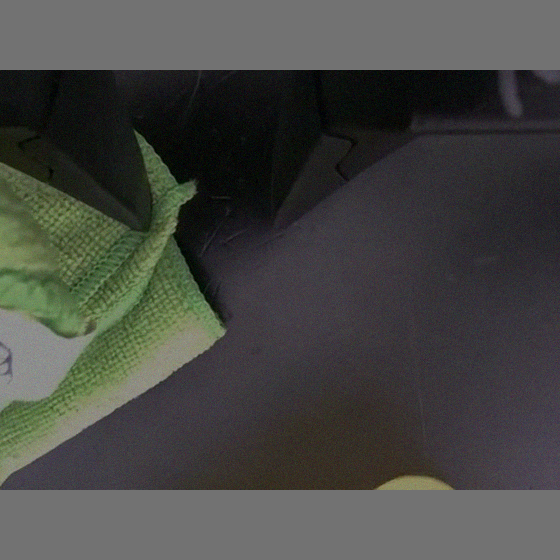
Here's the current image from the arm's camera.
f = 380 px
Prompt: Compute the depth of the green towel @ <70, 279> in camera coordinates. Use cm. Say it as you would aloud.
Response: eleven centimetres

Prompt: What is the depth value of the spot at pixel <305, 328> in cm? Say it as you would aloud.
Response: thirteen centimetres

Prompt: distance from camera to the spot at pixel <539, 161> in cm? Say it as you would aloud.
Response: twelve centimetres

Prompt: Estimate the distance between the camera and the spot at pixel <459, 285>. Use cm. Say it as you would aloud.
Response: thirteen centimetres

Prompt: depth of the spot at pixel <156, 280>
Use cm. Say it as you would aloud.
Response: eleven centimetres

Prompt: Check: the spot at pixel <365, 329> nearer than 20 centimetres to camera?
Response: yes

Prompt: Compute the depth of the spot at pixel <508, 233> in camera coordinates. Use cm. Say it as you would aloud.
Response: thirteen centimetres

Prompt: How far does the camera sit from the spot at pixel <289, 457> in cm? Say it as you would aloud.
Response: fourteen centimetres

